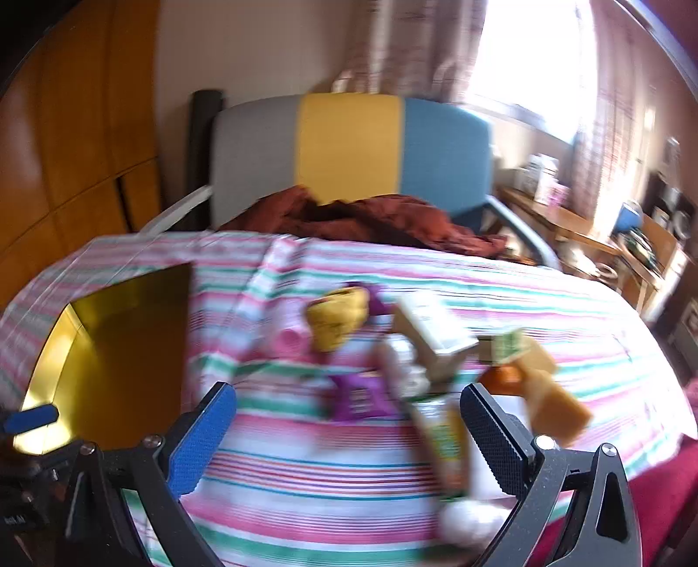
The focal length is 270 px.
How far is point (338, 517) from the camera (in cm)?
15.9
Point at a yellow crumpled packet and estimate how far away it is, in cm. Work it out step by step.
Position in the image: (336, 323)
Edges: (325, 294), (349, 337)
Apparent size = sqrt((349 - 325)**2 + (337 - 294)**2) = 49 px
True size ~ 5.3 cm
Distance from the camera = focal length * true size / apparent size = 270 * 5.3 / 49 = 29.2 cm
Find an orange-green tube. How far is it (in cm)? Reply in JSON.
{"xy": [443, 445], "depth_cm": 19.4}
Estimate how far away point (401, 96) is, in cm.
77.5
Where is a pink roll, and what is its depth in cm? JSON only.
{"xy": [290, 343], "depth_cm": 26.2}
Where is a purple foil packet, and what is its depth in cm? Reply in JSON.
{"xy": [358, 399], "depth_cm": 22.0}
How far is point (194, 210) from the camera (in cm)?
98.7
